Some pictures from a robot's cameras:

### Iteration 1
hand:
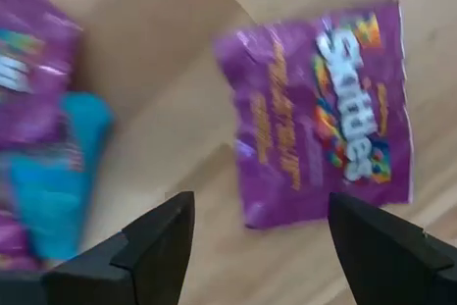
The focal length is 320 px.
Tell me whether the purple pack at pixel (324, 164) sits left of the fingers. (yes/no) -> no

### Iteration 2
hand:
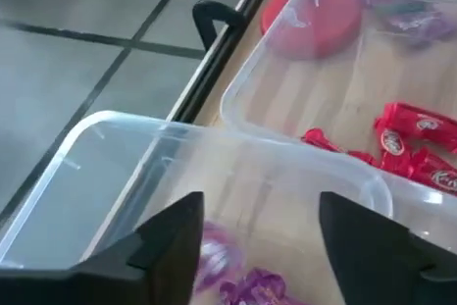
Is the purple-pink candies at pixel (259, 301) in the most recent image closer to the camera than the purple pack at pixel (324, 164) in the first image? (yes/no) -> no
